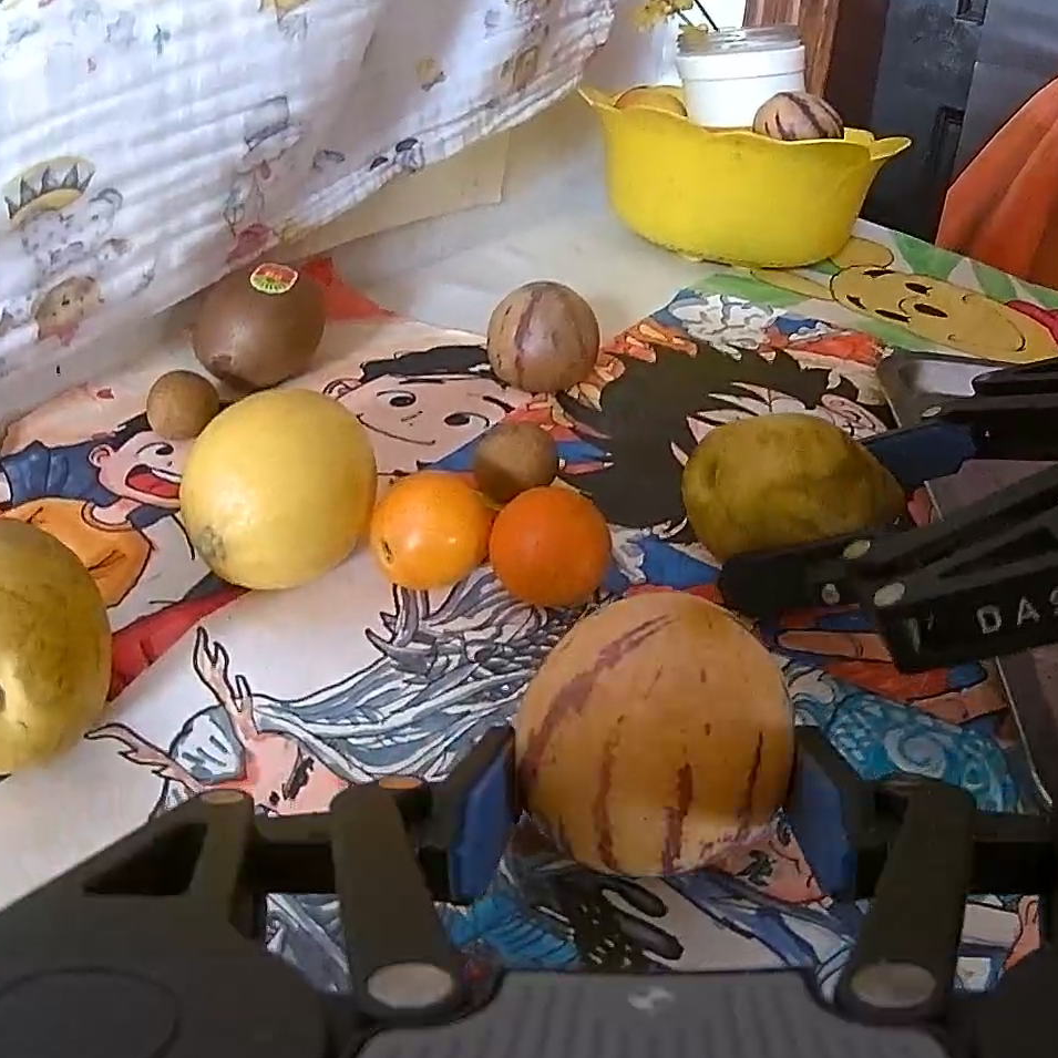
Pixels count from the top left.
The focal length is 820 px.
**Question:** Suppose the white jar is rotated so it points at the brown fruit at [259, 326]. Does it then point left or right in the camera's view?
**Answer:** left

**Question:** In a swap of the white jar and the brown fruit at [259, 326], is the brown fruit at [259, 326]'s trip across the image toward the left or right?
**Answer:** right

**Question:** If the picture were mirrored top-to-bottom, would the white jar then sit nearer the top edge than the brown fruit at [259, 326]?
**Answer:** no

